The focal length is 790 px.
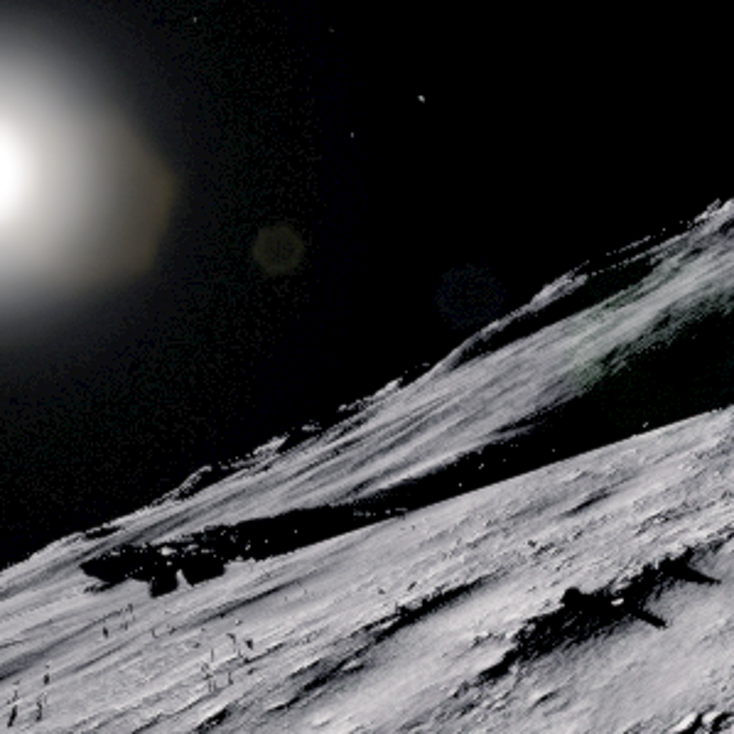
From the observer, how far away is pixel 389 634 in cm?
294

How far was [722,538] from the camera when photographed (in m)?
2.27

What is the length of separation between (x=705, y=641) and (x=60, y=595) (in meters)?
26.9

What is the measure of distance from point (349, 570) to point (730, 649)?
3.96 m

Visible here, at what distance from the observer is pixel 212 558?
56.8 feet

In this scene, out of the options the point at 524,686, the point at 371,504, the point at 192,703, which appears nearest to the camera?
the point at 524,686

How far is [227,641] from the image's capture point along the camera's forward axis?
15.7 feet

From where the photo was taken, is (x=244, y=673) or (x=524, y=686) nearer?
(x=524, y=686)

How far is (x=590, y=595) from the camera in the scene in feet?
7.62

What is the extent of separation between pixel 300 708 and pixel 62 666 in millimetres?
5202

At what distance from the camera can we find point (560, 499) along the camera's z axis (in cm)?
482

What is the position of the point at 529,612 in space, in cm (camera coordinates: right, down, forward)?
(48, 71, 243)

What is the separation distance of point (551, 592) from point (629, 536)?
0.51 meters

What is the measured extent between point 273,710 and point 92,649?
526 cm

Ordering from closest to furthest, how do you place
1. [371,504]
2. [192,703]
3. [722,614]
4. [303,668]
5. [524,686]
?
[722,614]
[524,686]
[303,668]
[192,703]
[371,504]

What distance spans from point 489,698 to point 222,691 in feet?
5.26

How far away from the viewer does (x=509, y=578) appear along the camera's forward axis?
9.97 feet

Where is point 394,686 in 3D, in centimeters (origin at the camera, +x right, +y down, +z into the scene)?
(8, 90, 238)

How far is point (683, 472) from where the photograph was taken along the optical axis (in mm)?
3832

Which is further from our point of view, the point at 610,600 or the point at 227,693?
the point at 227,693

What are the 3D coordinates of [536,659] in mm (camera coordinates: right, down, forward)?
(423, 719, 2076)

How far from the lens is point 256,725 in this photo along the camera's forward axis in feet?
8.64
